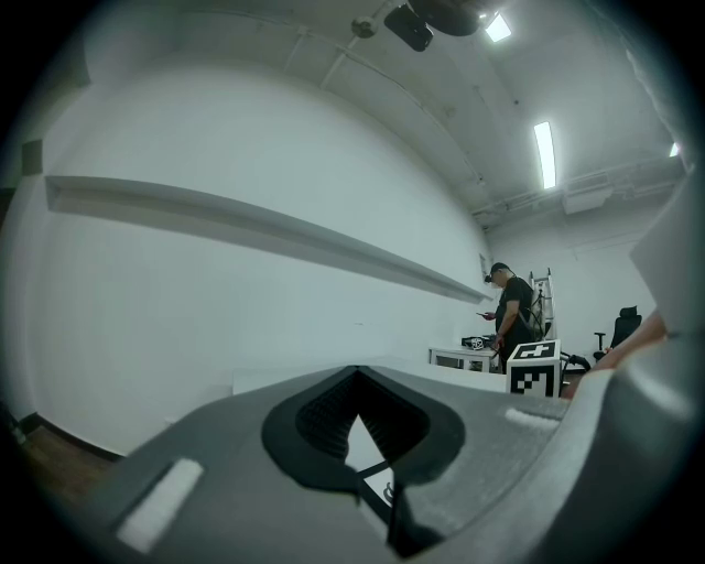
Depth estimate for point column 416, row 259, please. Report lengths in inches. 49.8in
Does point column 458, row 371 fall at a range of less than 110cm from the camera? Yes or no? Yes
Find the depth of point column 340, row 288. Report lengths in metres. 0.995m
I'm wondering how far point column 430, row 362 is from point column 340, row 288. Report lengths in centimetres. 119.3cm
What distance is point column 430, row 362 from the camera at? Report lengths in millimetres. 1441mm
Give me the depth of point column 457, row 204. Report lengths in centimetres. 223.7cm
